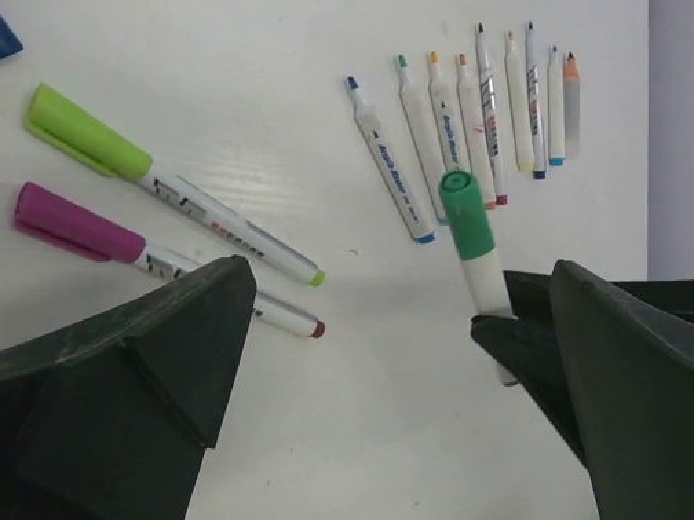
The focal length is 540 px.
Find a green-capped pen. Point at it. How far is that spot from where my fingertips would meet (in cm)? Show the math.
Where the fingertips would meet: pixel (399, 267), depth ≈ 15.0 cm
Green-capped pen: pixel (57, 120), depth ≈ 17.2 cm
Forward = object depth − fingertip depth = 17.2 − 15.0 = 2.2 cm
Right of the fingertips ≈ -11.1 cm
Down from the fingertips ≈ -4.5 cm
Distance = √(forward² + right² + down²) = √(2.2² + (-11.1)² + (-4.5)²) = 12.2 cm
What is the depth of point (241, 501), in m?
0.23
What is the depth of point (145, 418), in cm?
9.3
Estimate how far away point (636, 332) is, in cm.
9.1
